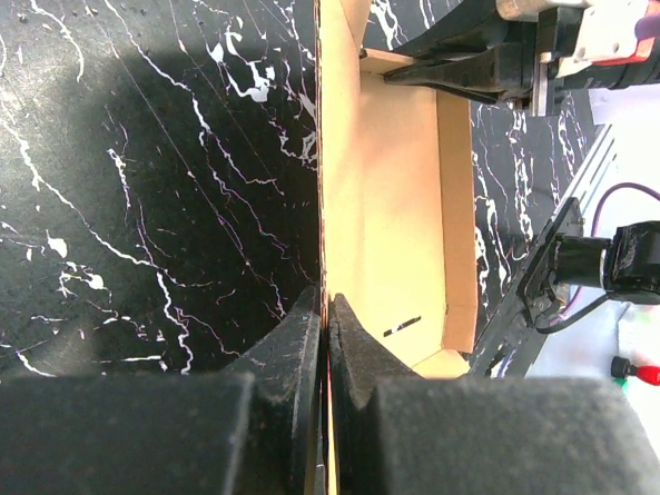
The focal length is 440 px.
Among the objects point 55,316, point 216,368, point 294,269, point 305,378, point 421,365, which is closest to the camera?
point 305,378

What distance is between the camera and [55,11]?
178 millimetres

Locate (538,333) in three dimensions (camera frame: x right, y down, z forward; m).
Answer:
(0.266, 0.110, 0.555)

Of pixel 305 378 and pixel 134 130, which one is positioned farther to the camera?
pixel 134 130

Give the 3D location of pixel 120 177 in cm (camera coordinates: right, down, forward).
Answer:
(-9.7, -3.2, 20.0)

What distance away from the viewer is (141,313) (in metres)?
0.211

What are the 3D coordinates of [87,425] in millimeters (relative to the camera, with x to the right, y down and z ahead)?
(-18, 13, 31)

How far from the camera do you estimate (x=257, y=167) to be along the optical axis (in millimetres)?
251

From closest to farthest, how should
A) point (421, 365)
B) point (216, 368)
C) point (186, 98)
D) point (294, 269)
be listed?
point (186, 98)
point (216, 368)
point (294, 269)
point (421, 365)

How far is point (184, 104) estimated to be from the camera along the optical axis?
21.9cm

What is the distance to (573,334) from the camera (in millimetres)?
655

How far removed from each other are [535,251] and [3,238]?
0.528 m

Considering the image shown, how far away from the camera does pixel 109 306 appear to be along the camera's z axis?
0.201 metres

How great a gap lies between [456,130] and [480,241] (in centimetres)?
13.3

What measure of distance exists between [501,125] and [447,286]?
19.2 cm

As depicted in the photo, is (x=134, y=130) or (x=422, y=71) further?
(x=422, y=71)

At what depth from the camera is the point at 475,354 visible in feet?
1.477

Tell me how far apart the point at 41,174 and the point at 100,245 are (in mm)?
38

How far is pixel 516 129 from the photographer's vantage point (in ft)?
1.562

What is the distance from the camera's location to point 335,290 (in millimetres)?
140

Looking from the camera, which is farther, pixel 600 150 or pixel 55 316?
pixel 600 150

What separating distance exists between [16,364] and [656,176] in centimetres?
86.5

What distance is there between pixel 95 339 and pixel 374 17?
0.273m
